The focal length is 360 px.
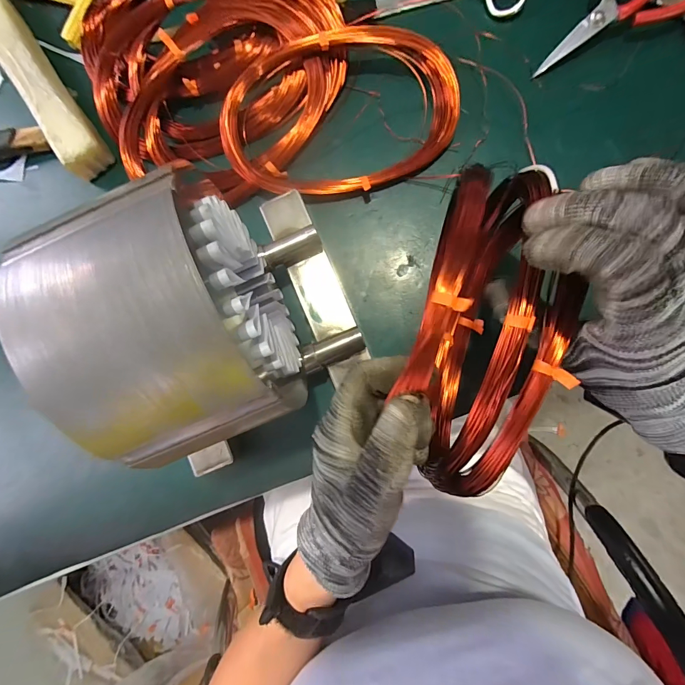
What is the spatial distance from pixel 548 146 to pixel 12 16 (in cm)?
52.9

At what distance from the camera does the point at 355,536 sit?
7.47 inches

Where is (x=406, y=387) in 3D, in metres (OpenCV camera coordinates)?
(0.035, 0.025, 0.196)

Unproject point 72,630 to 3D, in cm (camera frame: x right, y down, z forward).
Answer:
(-56.5, 60.3, 75.1)

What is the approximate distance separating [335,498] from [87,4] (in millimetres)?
515

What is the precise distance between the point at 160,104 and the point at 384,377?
1.117ft

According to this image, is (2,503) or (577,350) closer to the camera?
(577,350)

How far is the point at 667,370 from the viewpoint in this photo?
166 millimetres

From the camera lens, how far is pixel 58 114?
33.5 cm

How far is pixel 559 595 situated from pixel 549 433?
0.75 m

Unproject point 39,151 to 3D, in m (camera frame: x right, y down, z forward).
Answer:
(-0.312, -0.197, 0.370)

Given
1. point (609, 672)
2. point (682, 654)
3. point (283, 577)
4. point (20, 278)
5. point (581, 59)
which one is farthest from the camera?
point (682, 654)

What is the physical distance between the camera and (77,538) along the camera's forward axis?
336 millimetres

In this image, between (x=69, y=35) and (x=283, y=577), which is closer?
(x=283, y=577)

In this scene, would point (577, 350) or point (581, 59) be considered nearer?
point (577, 350)

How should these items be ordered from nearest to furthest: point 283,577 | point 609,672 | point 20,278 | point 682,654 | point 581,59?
point 20,278, point 609,672, point 283,577, point 581,59, point 682,654

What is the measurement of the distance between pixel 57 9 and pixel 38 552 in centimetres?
56.2

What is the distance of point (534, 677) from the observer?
0.18 metres

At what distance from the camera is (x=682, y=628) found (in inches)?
13.92

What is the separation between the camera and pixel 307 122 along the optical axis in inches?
13.11

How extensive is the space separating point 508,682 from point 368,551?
3.70 inches

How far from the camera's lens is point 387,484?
17.9 centimetres

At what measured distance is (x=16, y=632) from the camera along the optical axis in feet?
2.78
